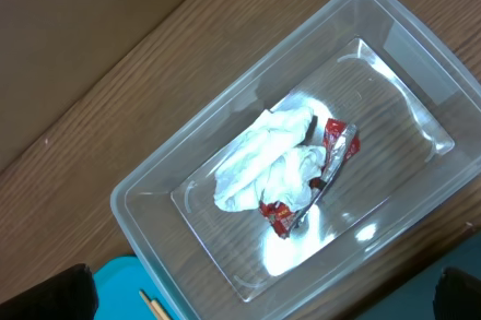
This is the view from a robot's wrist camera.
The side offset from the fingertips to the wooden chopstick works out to 120 millimeters to the left.
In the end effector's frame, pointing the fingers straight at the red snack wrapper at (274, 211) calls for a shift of 10 millimeters to the right and 137 millimeters down.
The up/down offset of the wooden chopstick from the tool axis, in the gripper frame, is 279 millimeters down.
